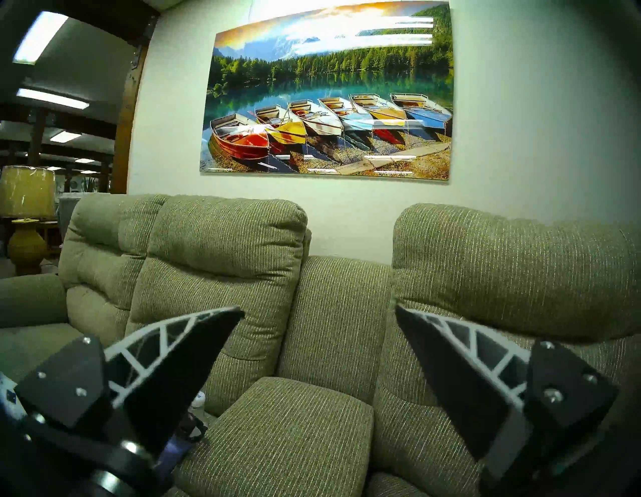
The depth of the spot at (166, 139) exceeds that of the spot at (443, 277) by 0.81 m.
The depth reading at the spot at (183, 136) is 1.29 m.
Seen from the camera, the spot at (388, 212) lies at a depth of 0.97 m.
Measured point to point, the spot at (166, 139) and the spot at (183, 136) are 0.15 m apart.
